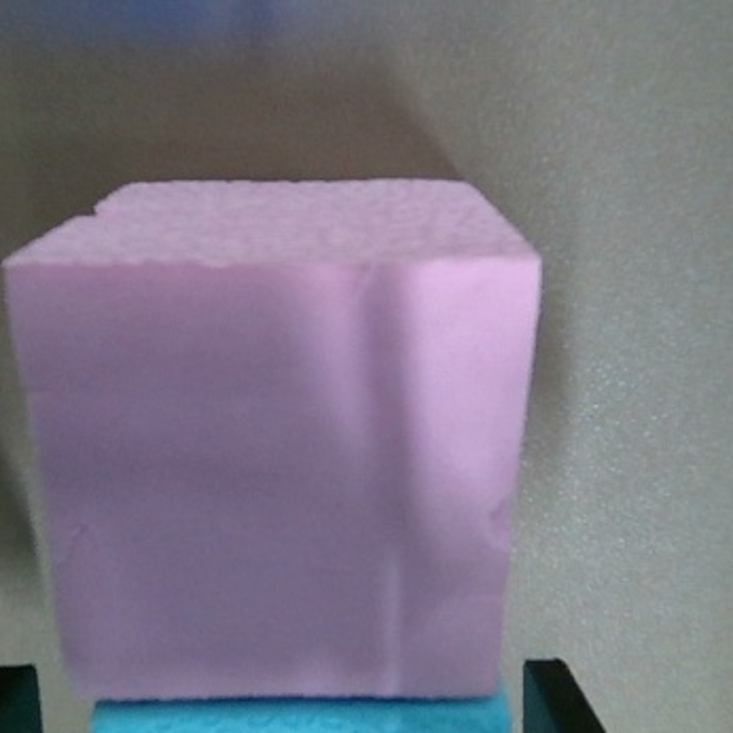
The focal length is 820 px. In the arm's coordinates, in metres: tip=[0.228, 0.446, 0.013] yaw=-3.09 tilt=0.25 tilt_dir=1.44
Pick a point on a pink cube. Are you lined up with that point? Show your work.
Pink cube: pixel (278, 371)
Going straight down, the gripper lands at: (291, 618)
Offset right in the picture ≈ 0.007 m
Offset up in the picture ≈ 0.081 m
Picture right, in the arm's axes = (cos(yaw), sin(yaw)) = (cos(-3.09), sin(-3.09)) = (-0.999, -0.052)
Picture up, in the arm's axes = (-sin(yaw), cos(yaw)) = (0.052, -0.999)
Move = offset right × picture right + offset up × picture up = 0.007 × (-0.999, -0.052) + 0.081 × (0.052, -0.999) = (-0.003, -0.081) m
New position = tip + move = (0.228, 0.446) + (-0.003, -0.081) = (0.225, 0.365) m
Length of the move = √((-0.003)² + (-0.081)²) = 0.081 m
Lined up (within 0.02 m)? 0.081 ≥ 0.02, so no
